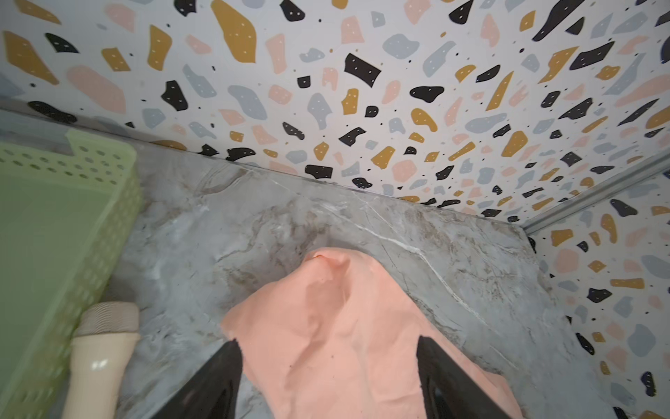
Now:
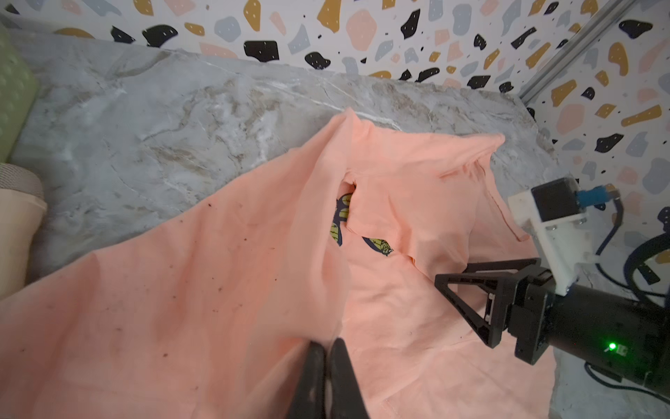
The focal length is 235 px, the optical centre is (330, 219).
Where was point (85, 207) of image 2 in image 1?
[164, 330]
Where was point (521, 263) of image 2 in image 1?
out of view
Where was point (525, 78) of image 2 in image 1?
[529, 215]
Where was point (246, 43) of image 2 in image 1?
[308, 166]
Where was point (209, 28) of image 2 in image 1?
[282, 154]
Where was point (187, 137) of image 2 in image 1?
[253, 259]
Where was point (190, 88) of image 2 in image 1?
[259, 207]
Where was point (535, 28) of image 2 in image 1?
[542, 188]
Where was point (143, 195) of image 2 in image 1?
[212, 320]
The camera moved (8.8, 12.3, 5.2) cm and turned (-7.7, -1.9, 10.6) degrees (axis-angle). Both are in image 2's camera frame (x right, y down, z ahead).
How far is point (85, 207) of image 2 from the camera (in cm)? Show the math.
Match in image 1: (164, 330)
Lens distortion: small, but non-square pixels can throw off triangulation
Depth by eye ≈ 23.4 cm
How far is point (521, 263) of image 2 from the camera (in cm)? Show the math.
Match in image 1: out of view, so can't triangulate
Depth by eye ≈ 26.2 cm
